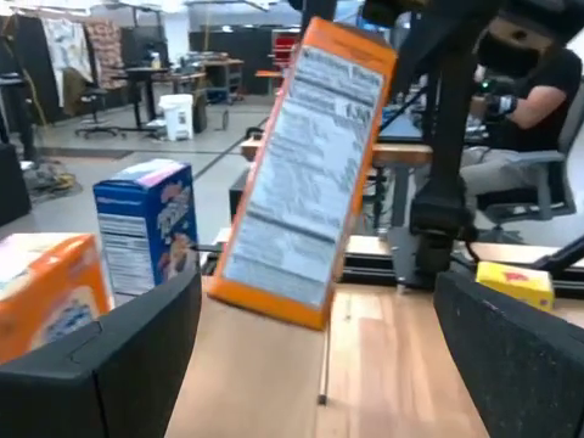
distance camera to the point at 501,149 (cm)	197
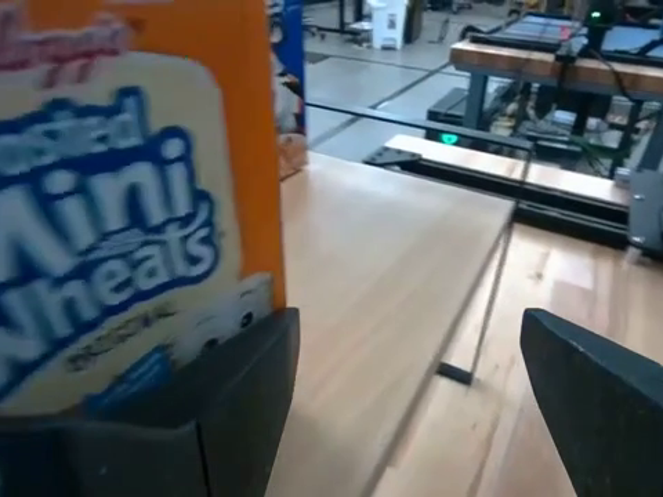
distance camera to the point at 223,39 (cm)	8
